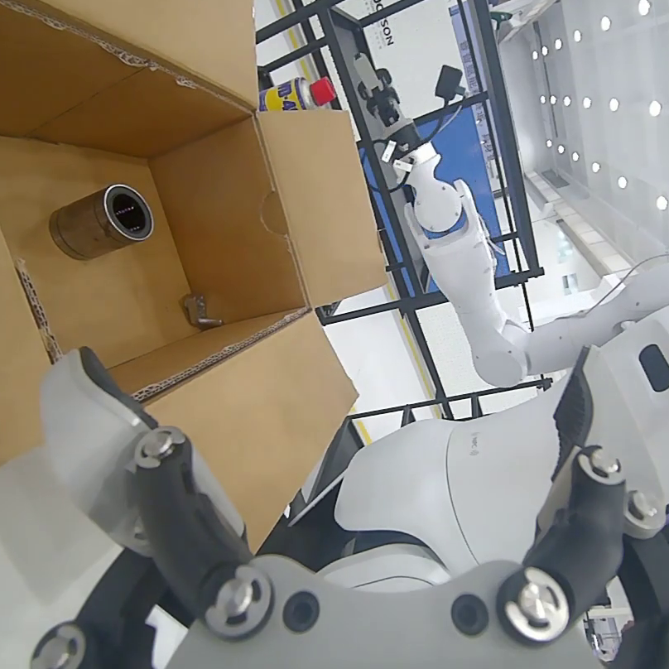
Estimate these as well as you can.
Query: Width across the metal cylinder located at column 103, row 218, please. Answer in cm. Use a full sentence.
Result: The breadth of the metal cylinder located at column 103, row 218 is about 4.9 centimeters.
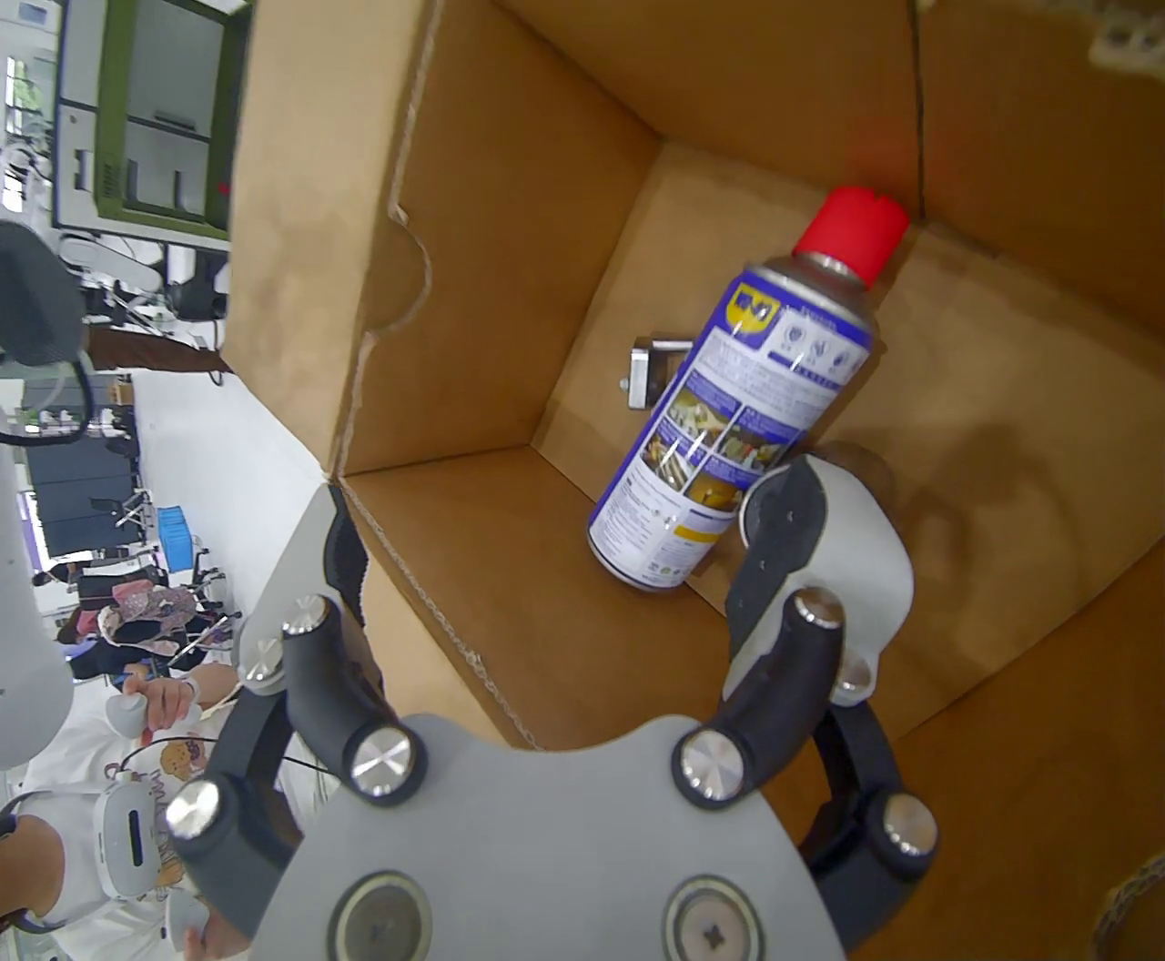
Query: Width across the can located at column 727, row 400, please. Answer in cm. Use a full sentence.
Result: The breadth of the can located at column 727, row 400 is about 6.2 centimeters.
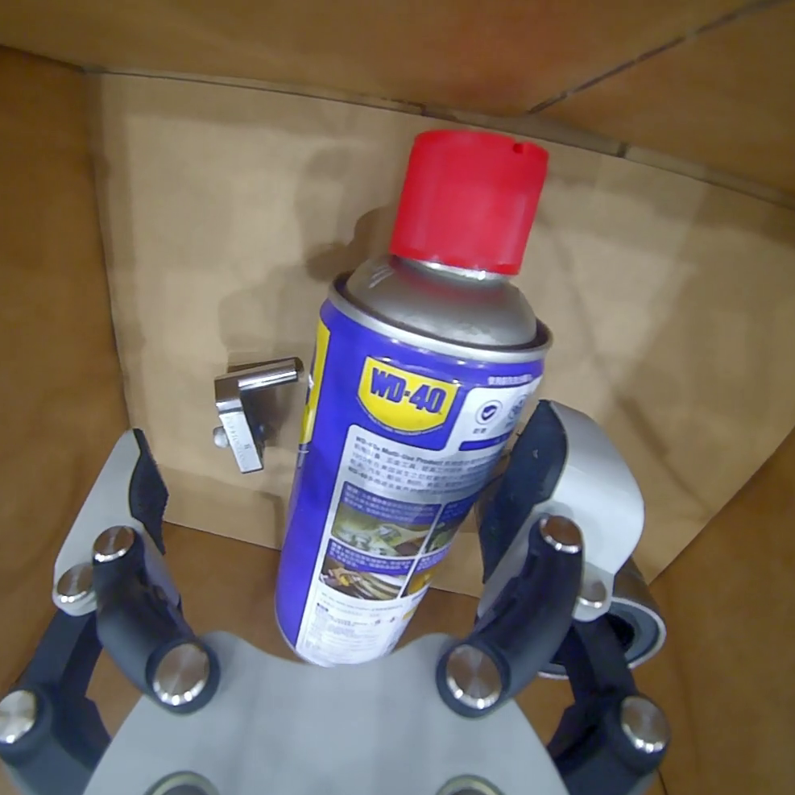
Query: Width across the blue cylindrical metal spray can located at column 407, row 452, please. Answer in cm. Use a full sentence.
Result: The breadth of the blue cylindrical metal spray can located at column 407, row 452 is about 5.6 centimeters.
